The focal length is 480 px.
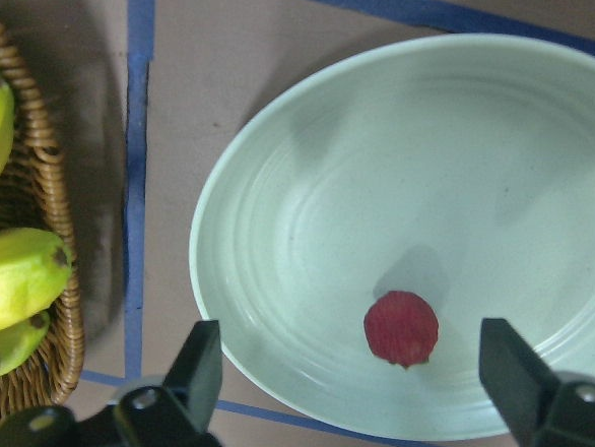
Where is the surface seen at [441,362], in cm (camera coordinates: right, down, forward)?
(7.2, 6.9, 23.5)

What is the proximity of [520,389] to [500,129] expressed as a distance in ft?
0.305

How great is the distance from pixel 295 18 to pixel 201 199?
0.072 m

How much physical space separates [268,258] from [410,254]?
0.062 m

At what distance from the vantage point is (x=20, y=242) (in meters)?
0.166

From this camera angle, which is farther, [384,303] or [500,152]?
[384,303]

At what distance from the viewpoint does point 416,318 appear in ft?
0.696

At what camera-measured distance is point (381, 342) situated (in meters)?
0.218

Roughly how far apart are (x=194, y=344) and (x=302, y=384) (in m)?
0.123

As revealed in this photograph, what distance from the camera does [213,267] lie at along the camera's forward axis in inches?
7.90

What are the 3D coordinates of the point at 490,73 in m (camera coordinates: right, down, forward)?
(0.061, -0.047, 0.147)

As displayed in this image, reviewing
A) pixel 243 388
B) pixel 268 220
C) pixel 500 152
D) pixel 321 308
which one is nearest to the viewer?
pixel 500 152

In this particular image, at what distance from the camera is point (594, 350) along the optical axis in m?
0.207

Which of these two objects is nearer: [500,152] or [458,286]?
[500,152]

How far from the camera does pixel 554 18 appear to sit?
0.151 m

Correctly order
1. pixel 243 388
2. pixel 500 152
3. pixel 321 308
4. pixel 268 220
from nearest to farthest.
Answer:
pixel 500 152
pixel 268 220
pixel 321 308
pixel 243 388

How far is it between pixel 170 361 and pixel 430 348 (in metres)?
0.145

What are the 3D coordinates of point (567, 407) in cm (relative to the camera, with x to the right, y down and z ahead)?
(5.4, 3.7, 9.3)

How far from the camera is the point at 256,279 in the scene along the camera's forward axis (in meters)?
0.213

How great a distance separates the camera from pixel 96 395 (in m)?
0.300

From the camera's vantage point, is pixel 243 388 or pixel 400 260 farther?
pixel 243 388

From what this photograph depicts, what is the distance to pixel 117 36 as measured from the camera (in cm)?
17.4

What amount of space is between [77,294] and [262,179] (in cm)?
9.1
